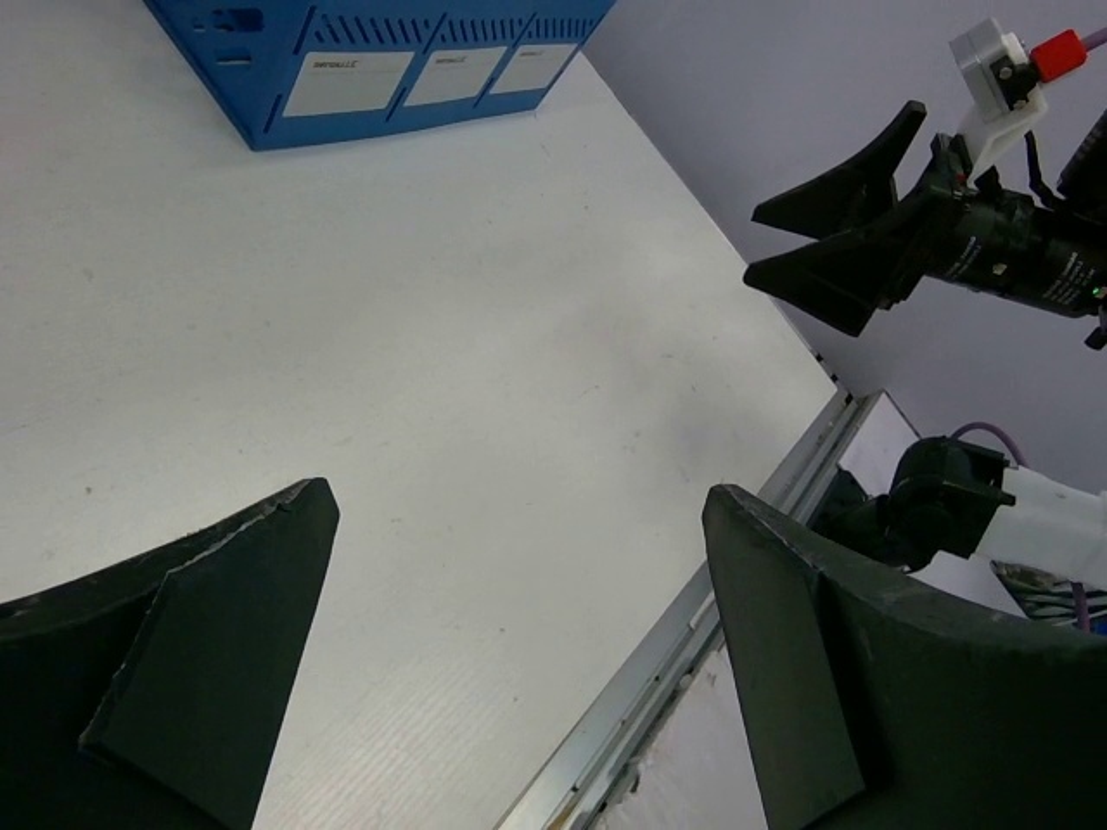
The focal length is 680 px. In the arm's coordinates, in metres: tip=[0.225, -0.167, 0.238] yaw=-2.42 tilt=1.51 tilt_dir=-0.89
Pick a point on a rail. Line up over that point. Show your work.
Rail: pixel (692, 640)
Going straight down, the gripper lands at: (255, 695)
Gap right in the picture ~ 0.282 m
Gap up in the picture ~ 0.074 m
Picture right, in the arm's axes = (cos(yaw), sin(yaw)) = (cos(-2.42), sin(-2.42)) = (-0.751, -0.661)
Picture up, in the arm's axes = (-sin(yaw), cos(yaw)) = (0.661, -0.751)
Move = gap right * picture right + gap up * picture up = 0.282 * (-0.751, -0.661) + 0.074 * (0.661, -0.751) = (-0.163, -0.242) m
New position = tip + move = (0.225, -0.167) + (-0.163, -0.242) = (0.062, -0.409) m
Length of the move = sqrt((-0.163)**2 + (-0.242)**2) = 0.292 m
Lined up before the move (within 0.02 m)? 0.292 >= 0.02, so no
